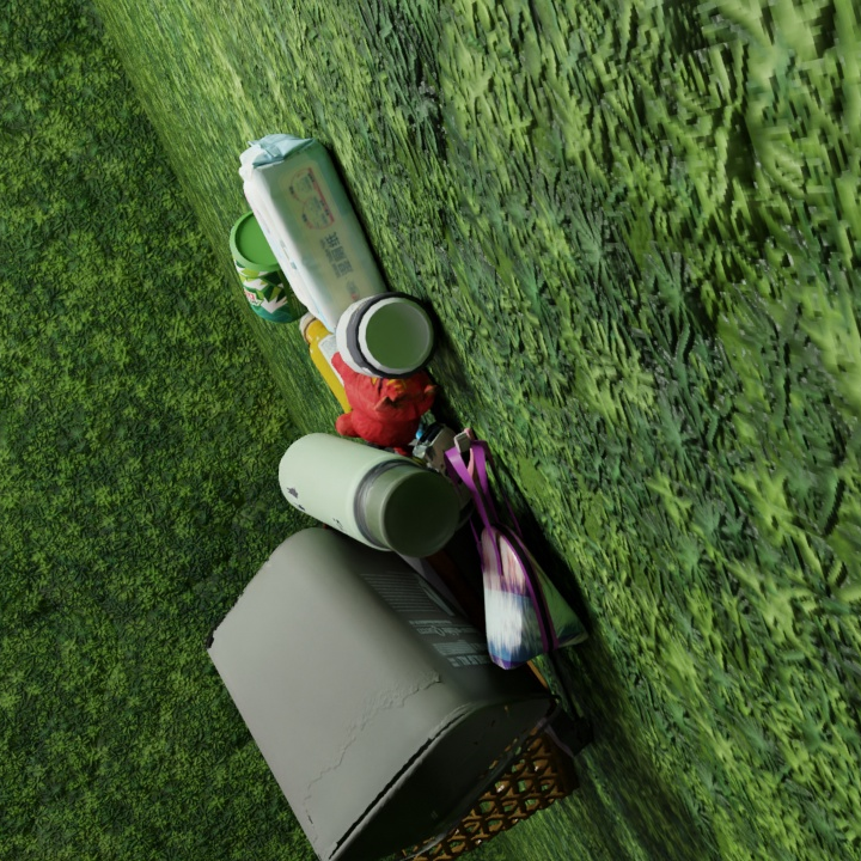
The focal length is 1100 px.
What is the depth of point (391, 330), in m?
0.82
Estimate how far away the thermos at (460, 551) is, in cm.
109.1
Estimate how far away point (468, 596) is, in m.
0.99
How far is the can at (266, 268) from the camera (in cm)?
126.5
